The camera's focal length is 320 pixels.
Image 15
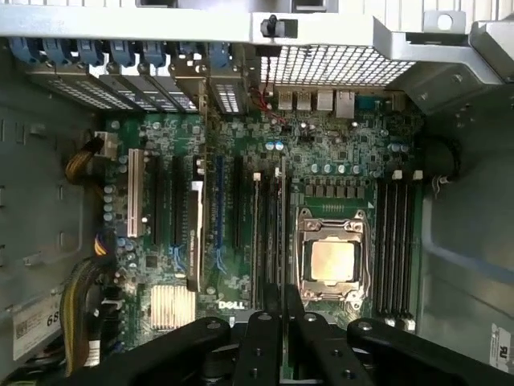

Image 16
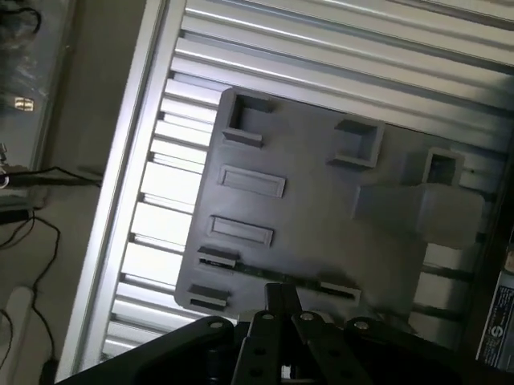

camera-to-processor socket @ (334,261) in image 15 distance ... 31.5 centimeters
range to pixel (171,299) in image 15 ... 31.7 centimeters
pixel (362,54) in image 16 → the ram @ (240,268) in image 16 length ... 22.9 centimeters
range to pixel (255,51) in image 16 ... 29.9 centimeters
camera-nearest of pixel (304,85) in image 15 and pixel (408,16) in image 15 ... pixel (408,16) in image 15
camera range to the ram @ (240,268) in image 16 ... 28.4 centimeters
